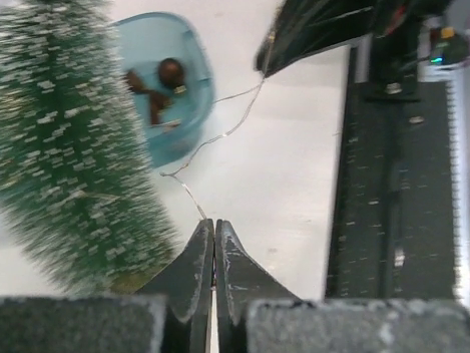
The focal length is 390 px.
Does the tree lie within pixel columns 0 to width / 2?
yes
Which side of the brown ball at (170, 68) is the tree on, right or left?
left
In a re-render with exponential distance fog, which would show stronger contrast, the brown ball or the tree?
the tree
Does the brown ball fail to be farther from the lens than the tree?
no
